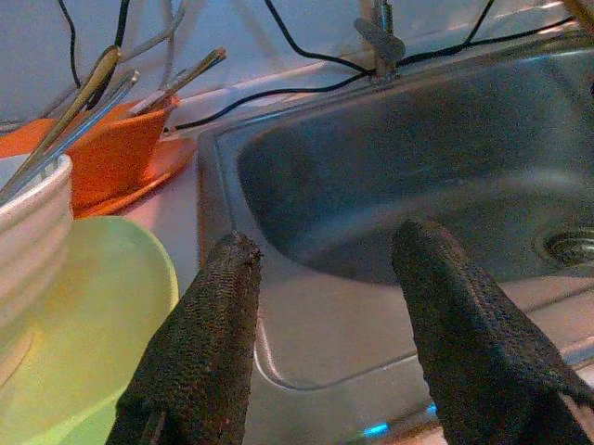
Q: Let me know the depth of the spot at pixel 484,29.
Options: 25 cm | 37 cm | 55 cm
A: 55 cm
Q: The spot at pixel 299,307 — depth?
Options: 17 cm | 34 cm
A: 17 cm
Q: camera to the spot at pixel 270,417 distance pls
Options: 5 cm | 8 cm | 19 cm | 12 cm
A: 12 cm
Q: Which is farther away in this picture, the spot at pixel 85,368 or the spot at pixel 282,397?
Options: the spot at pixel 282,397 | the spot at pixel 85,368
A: the spot at pixel 85,368
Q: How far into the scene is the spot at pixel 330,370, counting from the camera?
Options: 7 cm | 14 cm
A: 14 cm
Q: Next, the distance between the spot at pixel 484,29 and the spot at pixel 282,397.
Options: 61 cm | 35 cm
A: 61 cm
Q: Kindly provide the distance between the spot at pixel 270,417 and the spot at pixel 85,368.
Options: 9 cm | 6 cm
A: 9 cm
